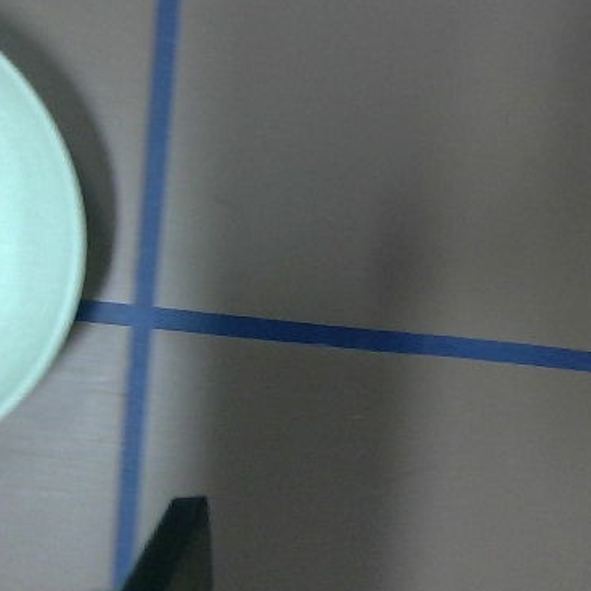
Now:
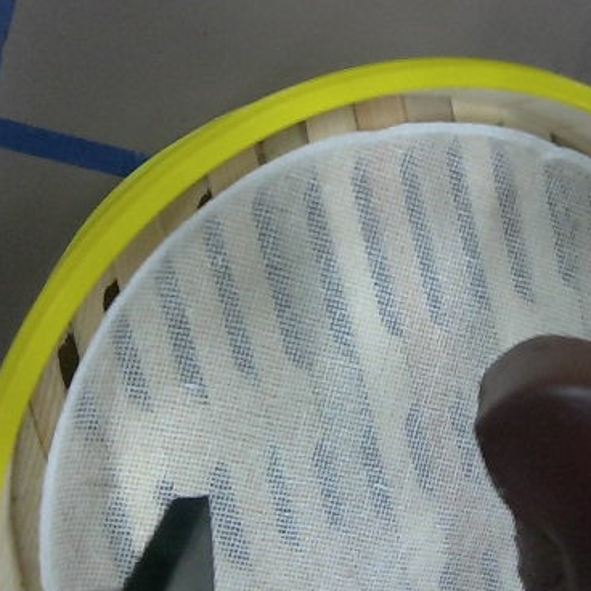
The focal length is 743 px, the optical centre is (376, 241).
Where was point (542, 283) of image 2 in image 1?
out of view
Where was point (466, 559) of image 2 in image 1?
out of view
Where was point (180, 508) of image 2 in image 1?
on the gripper
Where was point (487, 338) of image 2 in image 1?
out of view
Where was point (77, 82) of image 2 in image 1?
out of view
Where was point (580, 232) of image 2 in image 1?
out of view
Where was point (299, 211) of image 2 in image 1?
out of view
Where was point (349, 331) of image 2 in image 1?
out of view
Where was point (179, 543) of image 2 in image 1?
on the gripper
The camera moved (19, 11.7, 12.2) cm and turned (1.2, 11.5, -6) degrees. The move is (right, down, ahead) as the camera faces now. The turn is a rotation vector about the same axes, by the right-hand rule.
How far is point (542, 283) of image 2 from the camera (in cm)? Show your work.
Match in image 1: out of view, so can't triangulate
Depth by eye ≈ 22.1 cm
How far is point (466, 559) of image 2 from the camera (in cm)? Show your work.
Match in image 1: out of view, so can't triangulate
Depth by eye ≈ 22.4 cm
